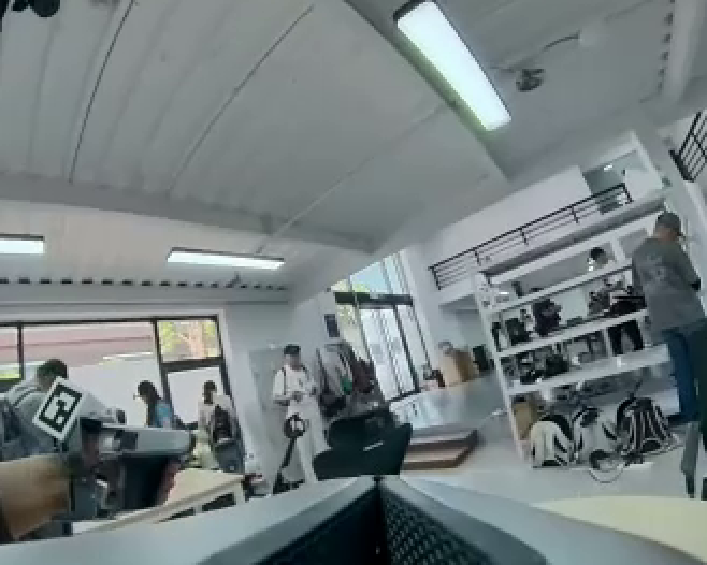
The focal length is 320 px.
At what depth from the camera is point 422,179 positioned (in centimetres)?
324.7

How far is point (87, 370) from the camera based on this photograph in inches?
129.91

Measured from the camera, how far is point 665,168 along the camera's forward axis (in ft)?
7.34

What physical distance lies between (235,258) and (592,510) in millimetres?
3152

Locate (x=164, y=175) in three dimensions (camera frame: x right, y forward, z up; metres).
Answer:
(-1.406, 2.223, 0.819)

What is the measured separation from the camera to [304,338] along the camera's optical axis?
17.058 feet

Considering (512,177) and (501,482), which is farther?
(512,177)

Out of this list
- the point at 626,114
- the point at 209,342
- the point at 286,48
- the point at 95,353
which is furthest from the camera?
the point at 209,342

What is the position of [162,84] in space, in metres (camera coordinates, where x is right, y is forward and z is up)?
(-1.062, 1.551, 1.111)

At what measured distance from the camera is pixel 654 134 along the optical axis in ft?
7.49

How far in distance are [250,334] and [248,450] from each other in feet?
5.44

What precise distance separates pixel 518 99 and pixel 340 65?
150.3 centimetres

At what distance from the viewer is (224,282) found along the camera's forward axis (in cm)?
457.4

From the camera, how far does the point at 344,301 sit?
5.24 m

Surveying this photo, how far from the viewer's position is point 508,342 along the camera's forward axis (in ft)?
9.35

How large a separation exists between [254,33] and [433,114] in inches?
55.14

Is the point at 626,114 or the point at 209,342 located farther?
the point at 209,342

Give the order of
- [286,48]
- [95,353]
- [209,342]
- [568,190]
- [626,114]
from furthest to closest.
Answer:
[568,190], [209,342], [95,353], [626,114], [286,48]

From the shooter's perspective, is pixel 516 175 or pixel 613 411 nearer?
pixel 613 411

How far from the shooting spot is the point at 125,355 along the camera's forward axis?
3679 millimetres

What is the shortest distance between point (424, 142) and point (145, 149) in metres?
2.14

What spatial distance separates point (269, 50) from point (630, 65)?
9.116ft

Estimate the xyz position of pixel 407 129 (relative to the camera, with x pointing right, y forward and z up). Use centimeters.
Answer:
(41.4, 247.7, 123.1)
